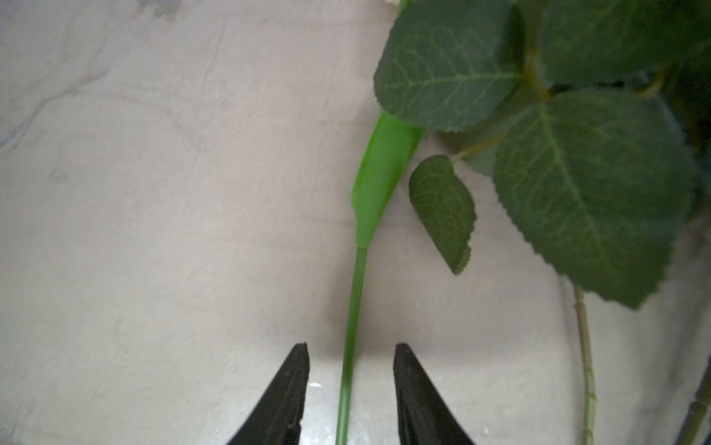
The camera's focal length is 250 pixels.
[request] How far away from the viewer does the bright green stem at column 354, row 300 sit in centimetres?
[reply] 11.3
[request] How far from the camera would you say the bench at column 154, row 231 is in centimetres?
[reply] 12.0
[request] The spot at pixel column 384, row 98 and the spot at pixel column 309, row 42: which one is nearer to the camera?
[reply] spot at pixel column 384, row 98
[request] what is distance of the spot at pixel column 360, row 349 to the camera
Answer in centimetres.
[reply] 11.3
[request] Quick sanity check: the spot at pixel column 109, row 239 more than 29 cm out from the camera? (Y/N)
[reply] N
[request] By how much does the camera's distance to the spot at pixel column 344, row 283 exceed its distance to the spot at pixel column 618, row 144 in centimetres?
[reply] 6.2
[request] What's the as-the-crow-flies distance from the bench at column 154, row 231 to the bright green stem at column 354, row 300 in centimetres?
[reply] 10.0
